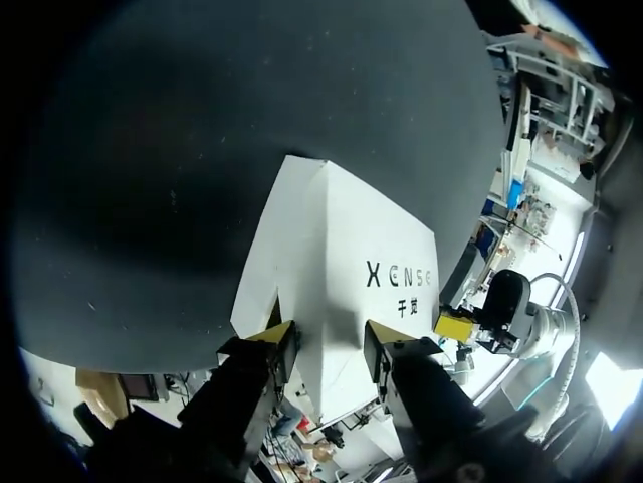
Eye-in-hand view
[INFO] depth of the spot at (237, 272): 5.7 inches.
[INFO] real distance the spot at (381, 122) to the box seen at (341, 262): 5.3 inches.
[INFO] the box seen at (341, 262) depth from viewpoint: 4.4 inches.
